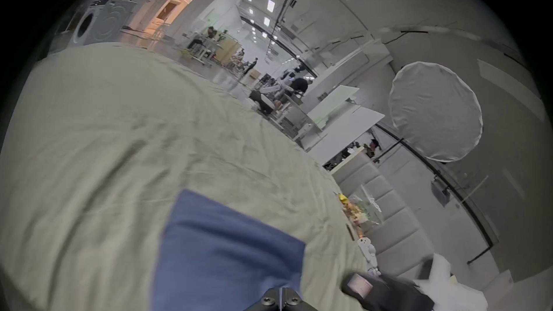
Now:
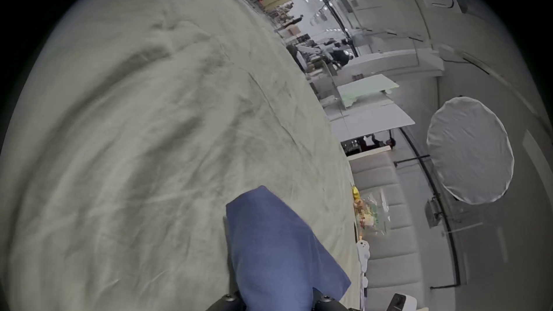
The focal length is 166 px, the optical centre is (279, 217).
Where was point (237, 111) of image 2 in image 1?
[188, 162]
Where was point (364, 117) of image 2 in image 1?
[339, 131]
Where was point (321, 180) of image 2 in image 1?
[280, 191]
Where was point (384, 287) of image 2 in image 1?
[404, 272]
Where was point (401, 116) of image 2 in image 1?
[371, 114]
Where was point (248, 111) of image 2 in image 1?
[197, 160]
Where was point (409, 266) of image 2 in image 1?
[418, 244]
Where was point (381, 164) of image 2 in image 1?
[360, 165]
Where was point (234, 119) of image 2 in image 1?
[187, 166]
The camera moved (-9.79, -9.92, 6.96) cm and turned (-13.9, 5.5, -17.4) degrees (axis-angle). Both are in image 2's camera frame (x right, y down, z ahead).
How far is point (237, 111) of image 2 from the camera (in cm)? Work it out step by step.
In image 1: (188, 162)
Lens distortion: too large to triangulate
Depth ≈ 14.0 cm
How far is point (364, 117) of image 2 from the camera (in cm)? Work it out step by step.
In image 1: (339, 131)
Lens distortion: too large to triangulate
Depth ≈ 260.8 cm
